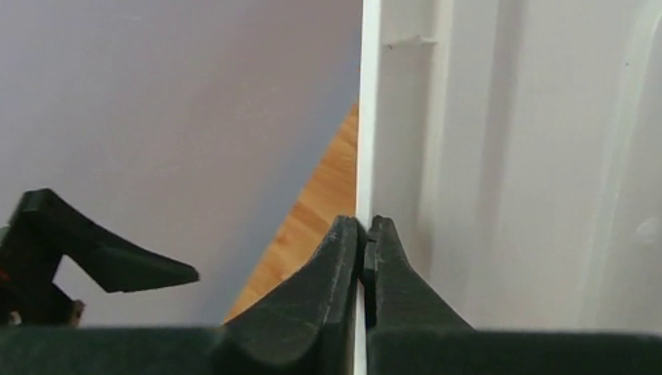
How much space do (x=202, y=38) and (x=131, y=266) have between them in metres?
0.424

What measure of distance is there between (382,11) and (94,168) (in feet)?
2.296

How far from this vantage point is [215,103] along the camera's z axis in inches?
31.91

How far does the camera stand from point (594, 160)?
141mm

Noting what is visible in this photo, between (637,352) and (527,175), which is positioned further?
(527,175)

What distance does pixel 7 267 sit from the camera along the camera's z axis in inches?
14.80

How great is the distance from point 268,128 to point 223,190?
11.2cm

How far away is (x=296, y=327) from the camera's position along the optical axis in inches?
3.14

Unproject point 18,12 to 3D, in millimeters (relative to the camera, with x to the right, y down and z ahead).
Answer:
(-337, -190, 645)

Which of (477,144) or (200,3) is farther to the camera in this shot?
(200,3)

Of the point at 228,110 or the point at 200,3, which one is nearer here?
the point at 200,3

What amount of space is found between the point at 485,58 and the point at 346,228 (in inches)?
1.95

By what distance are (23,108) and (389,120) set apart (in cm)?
66.2

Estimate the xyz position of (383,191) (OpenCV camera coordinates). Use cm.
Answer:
(1.3, 0.1, 14.1)

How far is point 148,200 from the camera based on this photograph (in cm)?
80.4

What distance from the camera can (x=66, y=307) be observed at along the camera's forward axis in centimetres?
42.6

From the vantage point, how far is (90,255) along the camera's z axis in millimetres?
424

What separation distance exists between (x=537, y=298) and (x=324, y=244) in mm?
79

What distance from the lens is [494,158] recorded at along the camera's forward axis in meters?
0.138

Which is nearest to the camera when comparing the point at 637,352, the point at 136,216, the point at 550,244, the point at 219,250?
the point at 637,352

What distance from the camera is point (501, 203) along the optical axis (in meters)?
0.146

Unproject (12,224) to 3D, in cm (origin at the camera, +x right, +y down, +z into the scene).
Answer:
(-20.1, 2.3, 38.8)

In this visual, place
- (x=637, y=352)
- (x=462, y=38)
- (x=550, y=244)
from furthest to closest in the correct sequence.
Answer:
(x=550, y=244) → (x=462, y=38) → (x=637, y=352)
